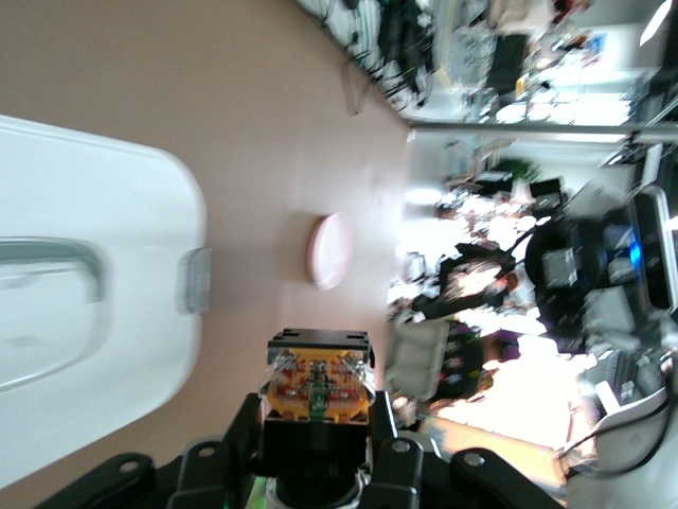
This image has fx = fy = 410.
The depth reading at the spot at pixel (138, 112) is 48.1 centimetres.
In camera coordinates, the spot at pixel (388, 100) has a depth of 124.1 centimetres.
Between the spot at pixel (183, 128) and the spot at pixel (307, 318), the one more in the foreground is the spot at pixel (183, 128).
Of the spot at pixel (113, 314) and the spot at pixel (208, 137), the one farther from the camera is the spot at pixel (208, 137).
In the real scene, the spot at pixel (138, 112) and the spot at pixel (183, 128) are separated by 7.2 centimetres, point to point.
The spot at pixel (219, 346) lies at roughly 68.0 centimetres from the camera.
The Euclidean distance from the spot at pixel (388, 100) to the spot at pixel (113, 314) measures 110.6 centimetres.
